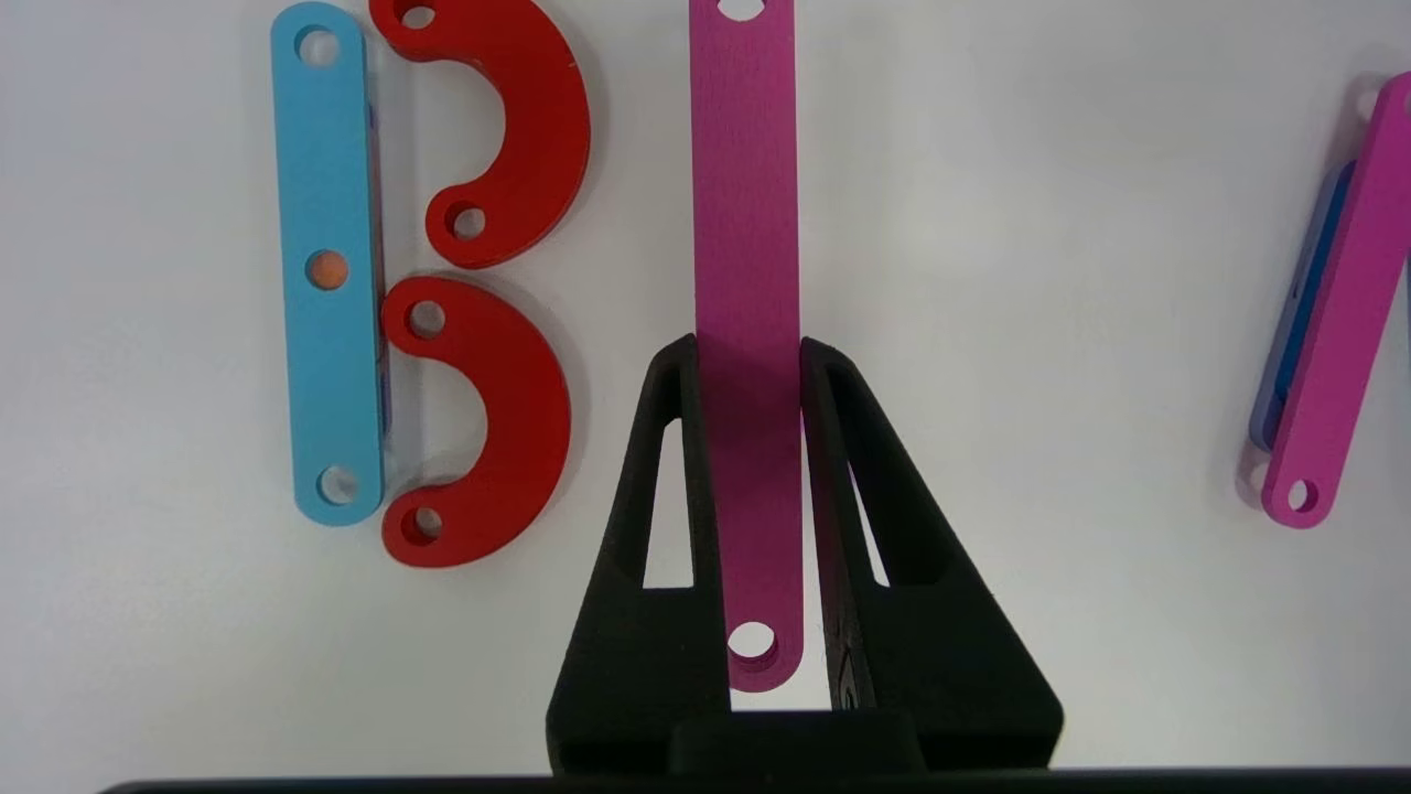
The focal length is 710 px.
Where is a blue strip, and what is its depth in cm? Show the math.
Location: (321, 92)
Opposite edges: (283, 265), (379, 261)
Size in the image = √((379 - 283)² + (265 - 261)²) = 96 px
True size ≈ 2.1 cm
Depth = focal length · true size / size in the image = 710 · 2.1 / 96 = 15.5 cm
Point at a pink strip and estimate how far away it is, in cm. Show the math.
Location: (732, 365)
Opposite edges: (699, 346), (798, 344)
Size in the image = √((798 - 699)² + (346 - 344)²) = 99 px
True size ≈ 1.7 cm
Depth = focal length · true size / size in the image = 710 · 1.7 / 99 = 12.2 cm
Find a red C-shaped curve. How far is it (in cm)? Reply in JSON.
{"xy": [492, 34], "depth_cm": 16.8}
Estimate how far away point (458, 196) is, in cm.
16.9
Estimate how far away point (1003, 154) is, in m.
0.192
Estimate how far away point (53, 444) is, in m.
0.168
